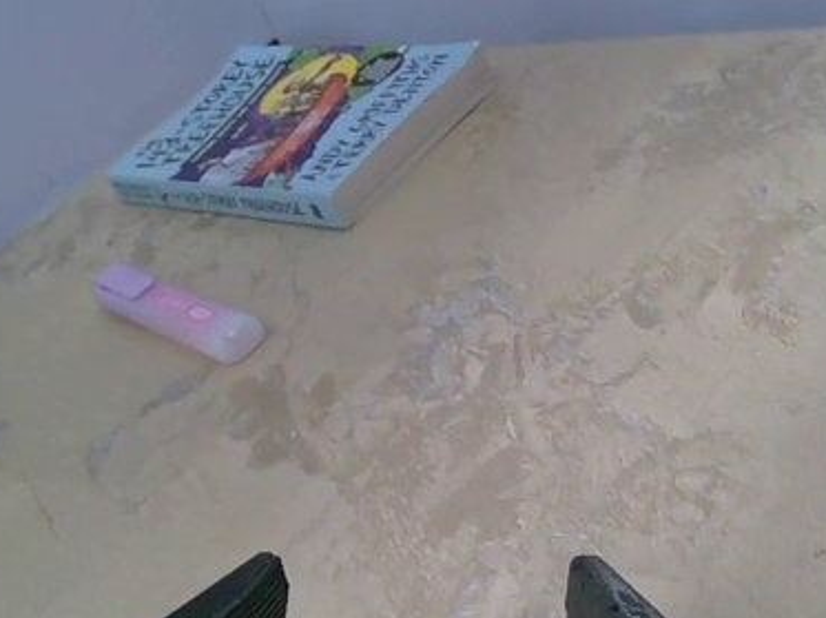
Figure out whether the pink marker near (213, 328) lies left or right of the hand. left
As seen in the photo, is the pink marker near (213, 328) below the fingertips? no
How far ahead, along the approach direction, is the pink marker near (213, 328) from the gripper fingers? about 18.7 centimeters
